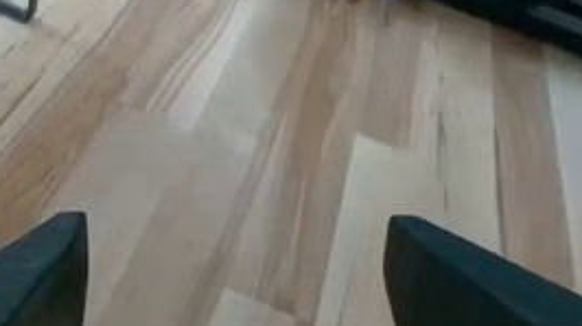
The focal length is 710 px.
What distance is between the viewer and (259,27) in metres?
0.484

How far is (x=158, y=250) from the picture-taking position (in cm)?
32.5

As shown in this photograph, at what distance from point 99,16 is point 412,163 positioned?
21.2 cm

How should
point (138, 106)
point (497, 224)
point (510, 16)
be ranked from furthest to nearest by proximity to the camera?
point (510, 16) > point (497, 224) > point (138, 106)

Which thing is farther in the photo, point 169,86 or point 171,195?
point 169,86

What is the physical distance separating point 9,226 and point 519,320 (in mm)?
271

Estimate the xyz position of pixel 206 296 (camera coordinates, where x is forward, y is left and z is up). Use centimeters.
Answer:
(31.7, 3.9, -5.9)

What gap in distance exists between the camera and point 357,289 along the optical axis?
351mm

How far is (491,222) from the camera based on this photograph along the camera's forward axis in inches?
16.55

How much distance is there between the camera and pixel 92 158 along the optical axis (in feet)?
1.146

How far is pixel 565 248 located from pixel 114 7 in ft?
1.000

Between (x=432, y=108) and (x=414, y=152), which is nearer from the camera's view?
(x=414, y=152)

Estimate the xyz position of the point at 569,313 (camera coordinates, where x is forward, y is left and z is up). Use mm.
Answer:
(79, -28, -15)

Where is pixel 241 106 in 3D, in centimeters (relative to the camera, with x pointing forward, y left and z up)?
(41.8, 3.0, 3.4)

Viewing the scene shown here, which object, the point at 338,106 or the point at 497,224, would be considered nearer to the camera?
the point at 497,224

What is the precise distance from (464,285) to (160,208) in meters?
0.268

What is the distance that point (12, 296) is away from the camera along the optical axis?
7.3 centimetres

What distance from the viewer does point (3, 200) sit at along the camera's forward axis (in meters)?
0.313

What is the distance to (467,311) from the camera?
87 mm

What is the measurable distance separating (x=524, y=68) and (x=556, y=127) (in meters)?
0.065

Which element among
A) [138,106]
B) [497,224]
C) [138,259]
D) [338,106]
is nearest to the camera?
[138,259]

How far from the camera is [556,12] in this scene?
0.607 m

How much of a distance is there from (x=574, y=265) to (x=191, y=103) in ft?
0.755
